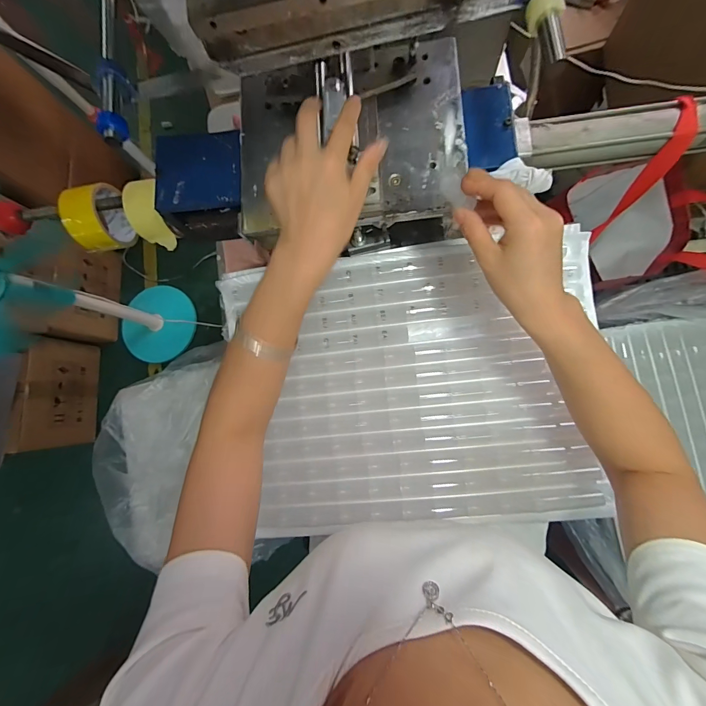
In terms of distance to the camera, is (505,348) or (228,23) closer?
(228,23)

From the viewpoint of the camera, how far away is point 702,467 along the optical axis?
554 millimetres

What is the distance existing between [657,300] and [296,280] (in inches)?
25.02

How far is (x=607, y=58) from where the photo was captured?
81.0cm

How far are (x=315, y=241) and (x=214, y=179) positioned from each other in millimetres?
225

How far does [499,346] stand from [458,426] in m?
0.111

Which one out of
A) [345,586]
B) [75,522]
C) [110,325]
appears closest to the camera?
[345,586]

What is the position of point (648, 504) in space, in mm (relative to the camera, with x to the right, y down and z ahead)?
(233, 119, 267)

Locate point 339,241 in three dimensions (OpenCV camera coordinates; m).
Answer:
(-0.011, -0.097, 0.294)

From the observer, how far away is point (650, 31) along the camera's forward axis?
0.719 metres

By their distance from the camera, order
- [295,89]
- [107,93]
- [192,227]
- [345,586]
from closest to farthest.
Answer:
[345,586], [107,93], [295,89], [192,227]

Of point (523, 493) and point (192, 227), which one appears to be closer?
point (523, 493)

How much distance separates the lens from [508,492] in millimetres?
391

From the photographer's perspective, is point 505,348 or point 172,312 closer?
point 505,348

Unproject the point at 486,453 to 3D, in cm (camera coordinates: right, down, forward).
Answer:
(15.7, 11.8, 39.8)

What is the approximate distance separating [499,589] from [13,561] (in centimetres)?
221.9

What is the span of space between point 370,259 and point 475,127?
0.181 metres

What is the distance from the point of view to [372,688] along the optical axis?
0.164m

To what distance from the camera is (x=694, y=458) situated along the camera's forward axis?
1.810 feet

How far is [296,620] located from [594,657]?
0.524 ft

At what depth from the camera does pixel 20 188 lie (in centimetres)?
95.2

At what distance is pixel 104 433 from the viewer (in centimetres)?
82.5

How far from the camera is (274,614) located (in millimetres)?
214
